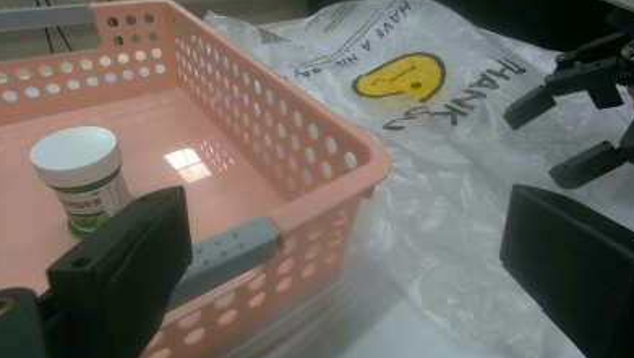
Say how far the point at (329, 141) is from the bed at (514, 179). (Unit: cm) Can't see any bed.
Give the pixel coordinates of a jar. (81, 174)
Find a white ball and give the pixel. Not in view.
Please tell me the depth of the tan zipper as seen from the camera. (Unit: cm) Not visible.
